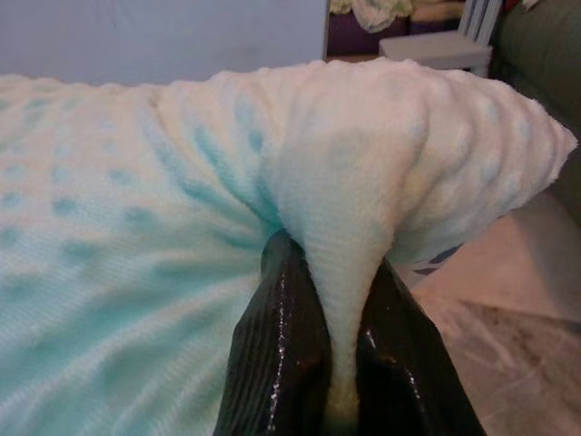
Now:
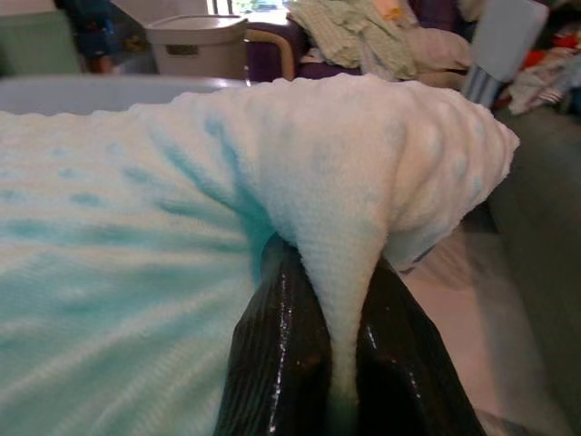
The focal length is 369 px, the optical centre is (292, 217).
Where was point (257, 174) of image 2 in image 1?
moved
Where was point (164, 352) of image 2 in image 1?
moved
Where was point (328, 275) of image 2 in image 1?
moved
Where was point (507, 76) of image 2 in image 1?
out of view
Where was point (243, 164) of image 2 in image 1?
moved
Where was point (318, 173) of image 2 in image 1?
moved
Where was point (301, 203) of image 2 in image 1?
moved
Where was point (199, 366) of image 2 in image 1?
moved
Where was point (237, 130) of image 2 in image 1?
moved
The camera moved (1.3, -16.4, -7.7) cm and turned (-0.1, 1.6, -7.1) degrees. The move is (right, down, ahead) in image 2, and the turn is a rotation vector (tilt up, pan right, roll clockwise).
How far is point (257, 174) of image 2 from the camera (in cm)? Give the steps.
Same point in image 1: it moved, so can't triangulate
Estimated depth ≈ 9.7 cm
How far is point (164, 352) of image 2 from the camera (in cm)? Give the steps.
Same point in image 1: it moved, so can't triangulate
Estimated depth ≈ 8.4 cm
